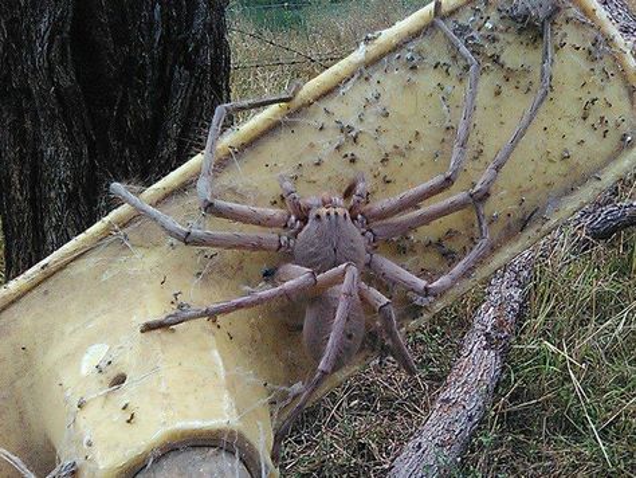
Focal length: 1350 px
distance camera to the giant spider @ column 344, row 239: 0.472 m
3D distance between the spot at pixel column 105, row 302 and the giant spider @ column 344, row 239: 0.085 m
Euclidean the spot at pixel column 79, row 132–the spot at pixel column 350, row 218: 0.141 m
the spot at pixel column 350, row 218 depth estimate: 0.478 m
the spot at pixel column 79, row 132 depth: 0.558 m
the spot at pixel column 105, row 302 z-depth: 0.453 m
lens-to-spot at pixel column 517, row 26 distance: 0.506 m
